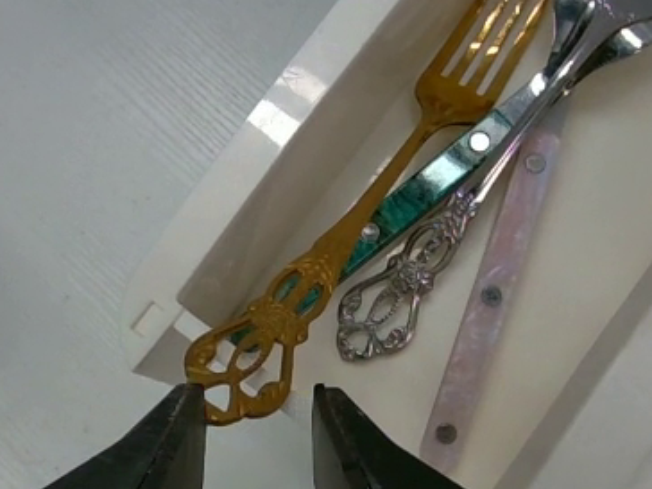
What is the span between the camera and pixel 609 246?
0.238 m

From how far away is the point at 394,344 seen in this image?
23.2cm

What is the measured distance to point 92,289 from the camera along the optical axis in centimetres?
39.7

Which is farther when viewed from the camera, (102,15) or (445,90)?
(102,15)

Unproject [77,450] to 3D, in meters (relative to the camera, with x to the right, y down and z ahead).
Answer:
(-0.138, 0.115, 0.375)

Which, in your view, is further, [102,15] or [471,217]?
[102,15]

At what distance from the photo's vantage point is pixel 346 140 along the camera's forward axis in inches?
8.68

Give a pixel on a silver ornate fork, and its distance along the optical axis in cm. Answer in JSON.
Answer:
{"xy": [405, 292], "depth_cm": 23.4}

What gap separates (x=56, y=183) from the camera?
0.412 m

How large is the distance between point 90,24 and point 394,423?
0.333m

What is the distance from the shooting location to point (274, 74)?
0.432 meters

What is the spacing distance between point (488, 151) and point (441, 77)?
2.9 centimetres

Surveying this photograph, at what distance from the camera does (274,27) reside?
17.30 inches

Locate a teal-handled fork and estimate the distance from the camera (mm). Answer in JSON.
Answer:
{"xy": [463, 167], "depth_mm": 237}

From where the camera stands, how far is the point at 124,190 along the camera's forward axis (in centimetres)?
41.2

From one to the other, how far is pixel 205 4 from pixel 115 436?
0.266 meters

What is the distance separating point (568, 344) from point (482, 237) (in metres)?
0.044

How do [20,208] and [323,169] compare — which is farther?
[20,208]

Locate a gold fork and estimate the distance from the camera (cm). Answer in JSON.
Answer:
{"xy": [357, 217], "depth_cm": 22.9}

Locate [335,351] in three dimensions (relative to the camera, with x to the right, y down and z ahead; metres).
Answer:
(0.003, 0.036, 0.233)
